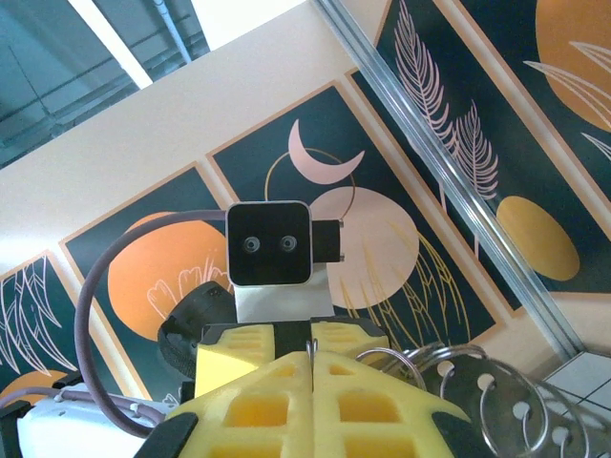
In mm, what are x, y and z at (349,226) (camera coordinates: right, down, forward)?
(93, -13, 786)

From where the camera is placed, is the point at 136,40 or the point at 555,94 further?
the point at 136,40

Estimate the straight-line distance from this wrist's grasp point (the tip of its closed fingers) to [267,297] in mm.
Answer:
107

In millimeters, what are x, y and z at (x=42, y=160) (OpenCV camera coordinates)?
(-545, -150, 775)

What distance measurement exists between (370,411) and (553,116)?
0.569 m

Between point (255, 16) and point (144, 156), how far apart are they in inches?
62.47

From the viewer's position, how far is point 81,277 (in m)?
0.756

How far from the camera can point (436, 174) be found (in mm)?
794

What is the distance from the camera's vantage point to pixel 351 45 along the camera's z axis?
0.817 meters

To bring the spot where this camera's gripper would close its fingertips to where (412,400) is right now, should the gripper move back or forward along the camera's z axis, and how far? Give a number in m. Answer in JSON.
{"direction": "back", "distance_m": 0.026}

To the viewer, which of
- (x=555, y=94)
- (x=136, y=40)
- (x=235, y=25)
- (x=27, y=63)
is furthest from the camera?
(x=136, y=40)

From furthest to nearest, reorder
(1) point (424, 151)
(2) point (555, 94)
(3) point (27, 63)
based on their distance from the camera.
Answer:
1. (3) point (27, 63)
2. (1) point (424, 151)
3. (2) point (555, 94)

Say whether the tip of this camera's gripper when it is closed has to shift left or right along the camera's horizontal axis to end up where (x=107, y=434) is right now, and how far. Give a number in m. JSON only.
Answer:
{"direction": "left", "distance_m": 0.160}

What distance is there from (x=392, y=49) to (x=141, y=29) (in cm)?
254.6

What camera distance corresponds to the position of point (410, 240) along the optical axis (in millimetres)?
784

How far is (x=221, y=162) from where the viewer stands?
793mm

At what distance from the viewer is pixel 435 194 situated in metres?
0.797

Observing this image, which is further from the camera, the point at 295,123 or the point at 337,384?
the point at 295,123

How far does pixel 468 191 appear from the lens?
0.772 m

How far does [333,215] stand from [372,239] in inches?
3.78

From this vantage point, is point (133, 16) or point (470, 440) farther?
point (133, 16)

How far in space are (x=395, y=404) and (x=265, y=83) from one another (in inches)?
32.94

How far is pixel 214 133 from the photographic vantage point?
80.0 centimetres

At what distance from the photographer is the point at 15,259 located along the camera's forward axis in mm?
755

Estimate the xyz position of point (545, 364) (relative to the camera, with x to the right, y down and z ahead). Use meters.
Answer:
(0.484, 0.264, 0.752)

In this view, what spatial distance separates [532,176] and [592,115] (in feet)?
0.519

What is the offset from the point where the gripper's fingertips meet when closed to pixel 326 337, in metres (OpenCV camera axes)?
(0.006, 0.004, 0.048)
